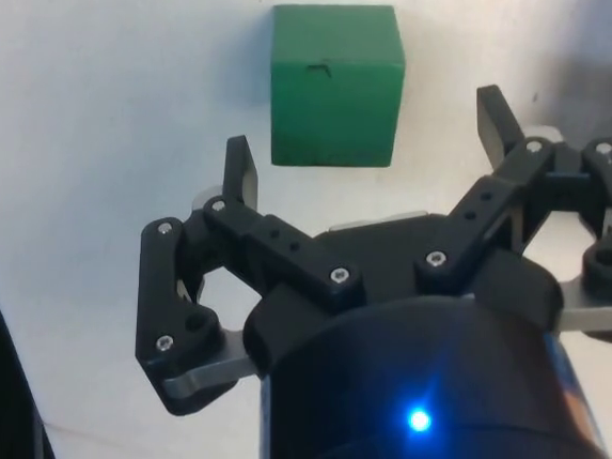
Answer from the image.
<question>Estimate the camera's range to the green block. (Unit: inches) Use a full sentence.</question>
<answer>From where the picture was taken, the green block is about 9.5 in away.</answer>
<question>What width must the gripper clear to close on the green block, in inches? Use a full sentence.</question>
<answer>Measured across, the green block comes to 1.9 in.</answer>
